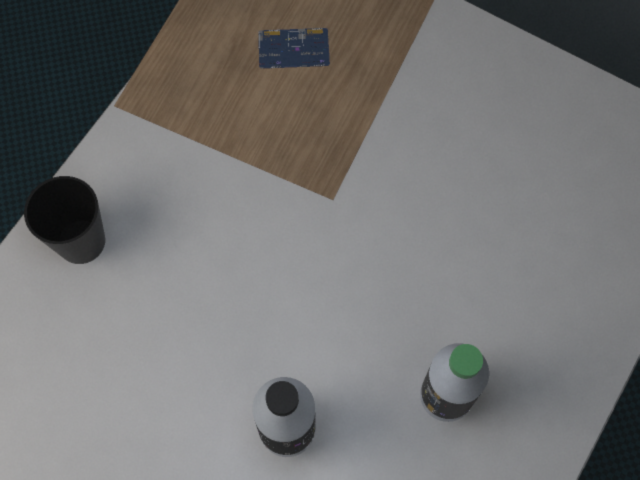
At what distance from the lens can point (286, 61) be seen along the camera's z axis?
3.903 ft

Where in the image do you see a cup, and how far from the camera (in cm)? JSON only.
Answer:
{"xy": [66, 218], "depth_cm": 109.7}

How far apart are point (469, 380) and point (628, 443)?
3.146 feet

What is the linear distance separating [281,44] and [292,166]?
6.53 inches

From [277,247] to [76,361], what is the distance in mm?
252

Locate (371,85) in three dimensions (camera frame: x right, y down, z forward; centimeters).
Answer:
(6.2, -18.7, 117.8)

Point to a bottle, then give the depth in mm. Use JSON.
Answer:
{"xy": [454, 382], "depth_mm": 918}

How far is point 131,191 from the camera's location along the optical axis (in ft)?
3.702

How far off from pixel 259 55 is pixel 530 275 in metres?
0.420

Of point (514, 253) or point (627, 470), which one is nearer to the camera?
point (514, 253)

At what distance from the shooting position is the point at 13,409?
1037mm

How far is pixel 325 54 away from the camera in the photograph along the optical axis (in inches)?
46.98

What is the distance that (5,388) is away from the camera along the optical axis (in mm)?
1045

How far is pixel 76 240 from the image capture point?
100.9 cm

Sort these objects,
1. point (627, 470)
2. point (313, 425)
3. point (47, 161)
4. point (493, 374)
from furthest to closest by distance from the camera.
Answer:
point (47, 161) > point (627, 470) > point (493, 374) > point (313, 425)

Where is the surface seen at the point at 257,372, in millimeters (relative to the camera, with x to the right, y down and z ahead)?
(-67, 143, 1051)

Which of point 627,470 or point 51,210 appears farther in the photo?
point 627,470

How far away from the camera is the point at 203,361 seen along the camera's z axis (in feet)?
3.463

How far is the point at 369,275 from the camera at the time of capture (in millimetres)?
1092
